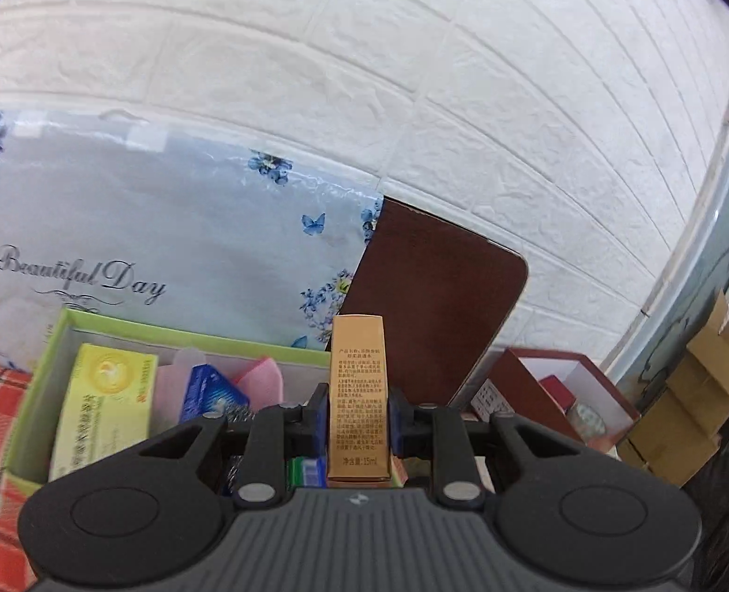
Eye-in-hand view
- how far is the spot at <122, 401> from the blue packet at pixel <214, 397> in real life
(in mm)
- roughly 68 millimetres
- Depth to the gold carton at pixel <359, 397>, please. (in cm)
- It's roughly 13.4 centimetres from the lens.
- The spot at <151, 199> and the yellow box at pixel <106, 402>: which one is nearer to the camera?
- Pretty sure it's the yellow box at pixel <106, 402>.
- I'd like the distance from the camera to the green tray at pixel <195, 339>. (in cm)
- Close to 27.0 centimetres.
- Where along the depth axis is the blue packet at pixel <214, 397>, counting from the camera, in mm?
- I'd estimate 220 millimetres.
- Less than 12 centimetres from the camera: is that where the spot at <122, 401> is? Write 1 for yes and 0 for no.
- 0
